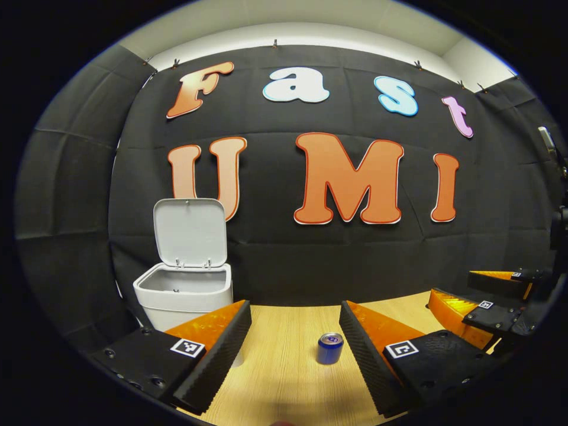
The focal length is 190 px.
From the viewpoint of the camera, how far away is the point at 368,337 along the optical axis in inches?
3.04

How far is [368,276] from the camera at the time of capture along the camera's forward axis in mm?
643

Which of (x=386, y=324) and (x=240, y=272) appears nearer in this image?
(x=386, y=324)

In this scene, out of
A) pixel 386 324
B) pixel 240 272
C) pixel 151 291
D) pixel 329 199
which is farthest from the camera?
pixel 240 272

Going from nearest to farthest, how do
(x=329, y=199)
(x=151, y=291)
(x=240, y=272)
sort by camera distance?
(x=151, y=291) < (x=329, y=199) < (x=240, y=272)

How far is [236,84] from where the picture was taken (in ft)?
1.957

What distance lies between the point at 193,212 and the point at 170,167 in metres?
0.335

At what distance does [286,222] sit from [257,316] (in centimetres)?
46.4

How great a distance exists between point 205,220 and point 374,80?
87.2 cm

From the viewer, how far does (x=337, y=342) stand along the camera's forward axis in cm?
32.9

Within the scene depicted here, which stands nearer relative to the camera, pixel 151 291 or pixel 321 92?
pixel 151 291

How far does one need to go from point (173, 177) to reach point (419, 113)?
1029 millimetres

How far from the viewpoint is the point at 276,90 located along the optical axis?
0.579m

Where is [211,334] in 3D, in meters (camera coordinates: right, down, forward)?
(-0.045, 0.082, 0.085)

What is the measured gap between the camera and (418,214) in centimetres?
57.5

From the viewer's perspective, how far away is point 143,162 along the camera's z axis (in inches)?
24.77

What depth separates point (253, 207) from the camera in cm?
61.4

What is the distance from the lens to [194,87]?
24.12 inches

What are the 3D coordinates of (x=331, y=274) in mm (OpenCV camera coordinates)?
(174, 260, 650)

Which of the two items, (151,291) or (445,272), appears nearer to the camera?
(151,291)

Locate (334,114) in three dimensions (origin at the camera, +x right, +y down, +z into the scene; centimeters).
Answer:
(17.1, -39.3, 56.3)

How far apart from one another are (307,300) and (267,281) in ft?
0.652

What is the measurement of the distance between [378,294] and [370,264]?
196 mm
